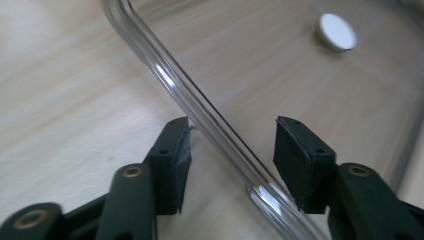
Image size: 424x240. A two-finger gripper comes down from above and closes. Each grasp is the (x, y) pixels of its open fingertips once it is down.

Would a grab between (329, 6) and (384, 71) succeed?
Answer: No

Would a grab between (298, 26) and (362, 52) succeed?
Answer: Yes

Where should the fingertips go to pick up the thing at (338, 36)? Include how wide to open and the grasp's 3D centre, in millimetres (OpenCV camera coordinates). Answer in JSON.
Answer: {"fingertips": [[306, 14], [356, 60]], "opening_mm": 58, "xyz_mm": [102, -70, 182]}

